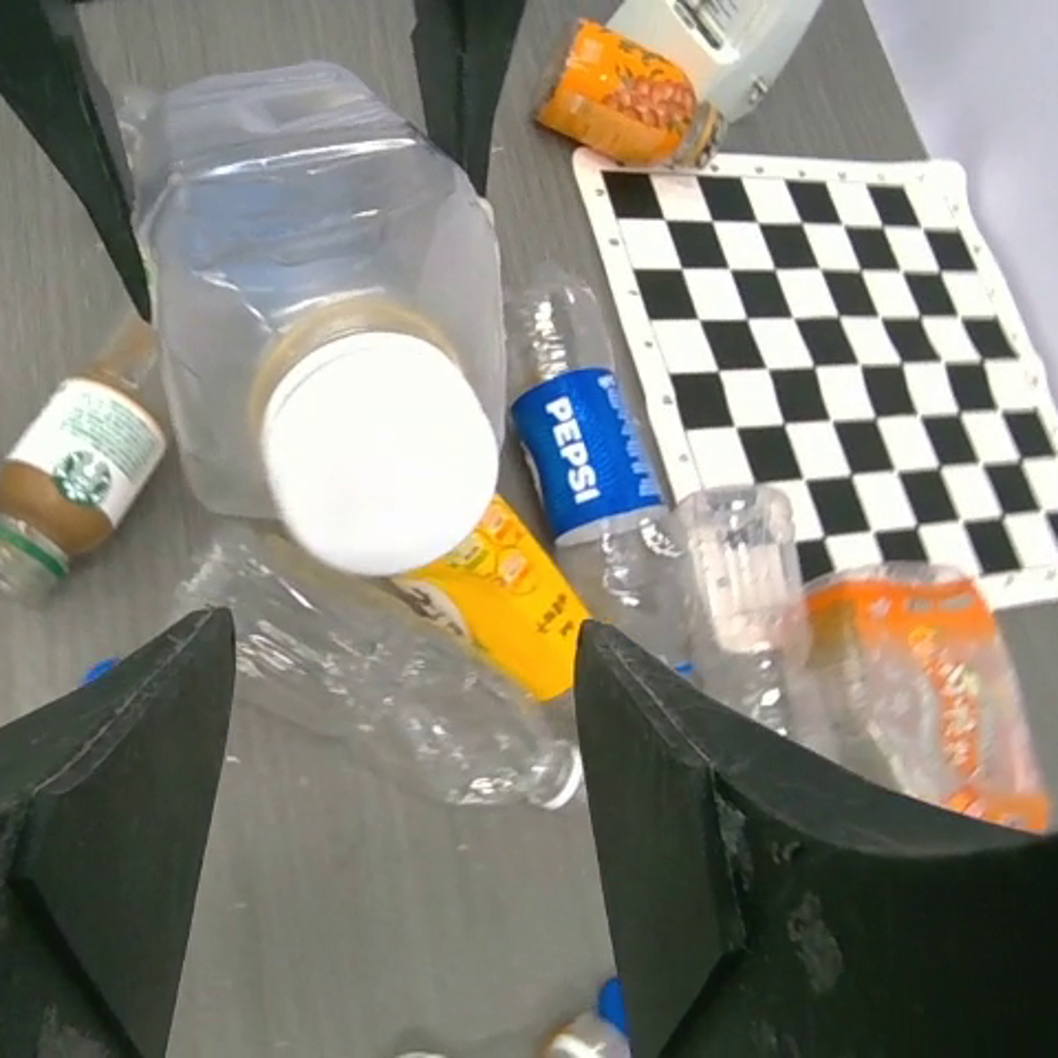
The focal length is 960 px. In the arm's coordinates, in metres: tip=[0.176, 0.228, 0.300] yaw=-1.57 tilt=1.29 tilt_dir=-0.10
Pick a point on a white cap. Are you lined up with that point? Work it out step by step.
White cap: pixel (375, 424)
Where the gripper would land, going straight down: (197, 817)
Error right in the picture ≈ -0.005 m, after correcting for the viewing angle (in raw pixels, the point is right of the landing spot)
Error up in the picture ≈ 0.036 m
Picture right, in the arm's axes = (cos(yaw), sin(yaw)) = (cos(-1.57), sin(-1.57)) = (0.001, -1.000)
Picture up, in the arm's axes = (-sin(yaw), cos(yaw)) = (1.000, 0.001)
Move = error right · picture right + error up · picture up = -0.005 · (0.001, -1.000) + 0.036 · (1.000, 0.001) = (0.036, 0.005) m
New position = tip + move = (0.176, 0.228) + (0.036, 0.005) = (0.212, 0.233) m
Length of the move = √(0.036² + 0.005²) = 0.036 m
Lined up (within 0.02 m)? 0.036 ≥ 0.02, so no
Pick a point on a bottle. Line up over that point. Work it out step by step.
Bottle: pixel (91, 446)
Where the gripper would land, going straight down: (197, 817)
Error right in the picture ≈ -0.062 m
Error up in the picture ≈ 0.141 m
Picture right, in the arm's axes = (cos(yaw), sin(yaw)) = (cos(-1.57), sin(-1.57)) = (0.001, -1.000)
Picture up, in the arm's axes = (-sin(yaw), cos(yaw)) = (1.000, 0.001)
Move = error right · picture right + error up · picture up = -0.062 · (0.001, -1.000) + 0.141 · (1.000, 0.001) = (0.141, 0.062) m
New position = tip + move = (0.176, 0.228) + (0.141, 0.062) = (0.317, 0.290) m
Length of the move = √(0.141² + 0.062²) = 0.154 m
Lined up before the move (within 0.02 m)? 0.154 ≥ 0.02, so no
